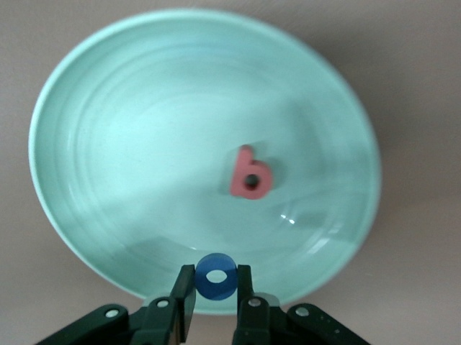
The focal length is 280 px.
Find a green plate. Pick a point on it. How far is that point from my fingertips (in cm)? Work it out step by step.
Where the fingertips would meet: pixel (215, 280), depth ≈ 16.4 cm
Green plate: pixel (94, 144), depth ≈ 17.0 cm
Ahead = object depth - fingertip depth = 17.0 - 16.4 = 0.6 cm
Right of the fingertips ≈ -7.4 cm
Down from the fingertips ≈ -8.2 cm
Straight-line distance = √(ahead² + right² + down²) = √(0.6² + (-7.4)² + (-8.2)²) = 11.1 cm
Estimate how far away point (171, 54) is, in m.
0.142
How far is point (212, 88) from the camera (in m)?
0.152
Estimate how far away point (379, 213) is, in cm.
18.8
